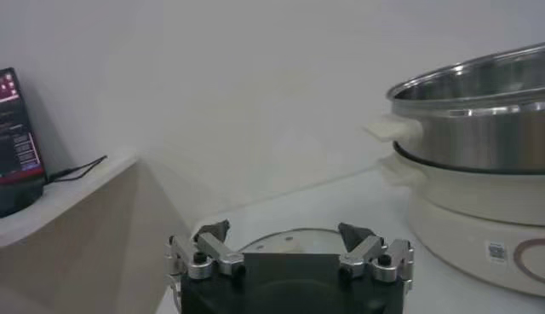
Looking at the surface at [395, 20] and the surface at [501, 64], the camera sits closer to the surface at [501, 64].
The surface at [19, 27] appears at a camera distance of 583 mm.
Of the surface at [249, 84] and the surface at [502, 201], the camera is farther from the surface at [249, 84].
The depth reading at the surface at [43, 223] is 393 mm.
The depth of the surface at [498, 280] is 298 mm.
